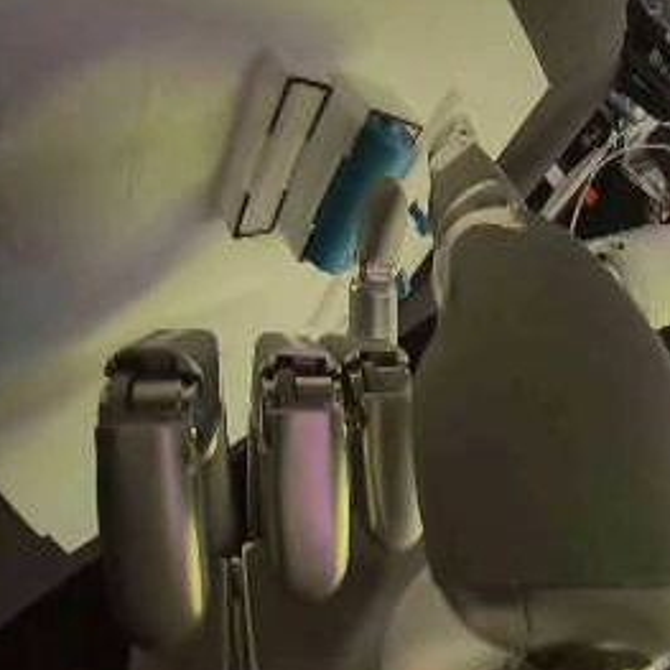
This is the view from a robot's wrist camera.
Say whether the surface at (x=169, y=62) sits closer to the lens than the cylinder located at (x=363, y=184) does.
yes
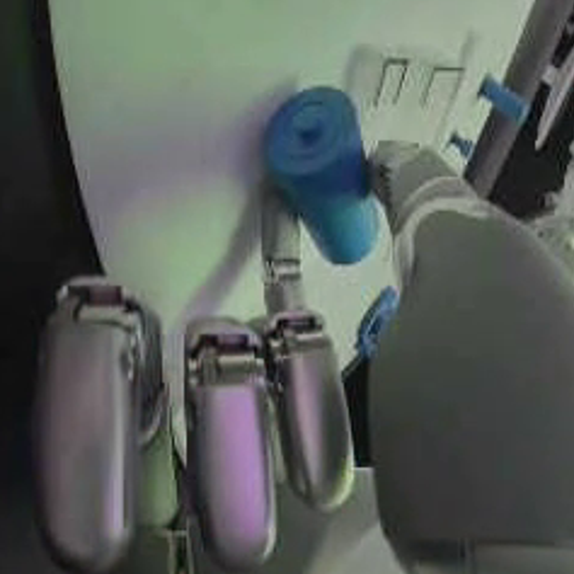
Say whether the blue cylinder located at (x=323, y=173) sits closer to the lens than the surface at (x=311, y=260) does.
yes
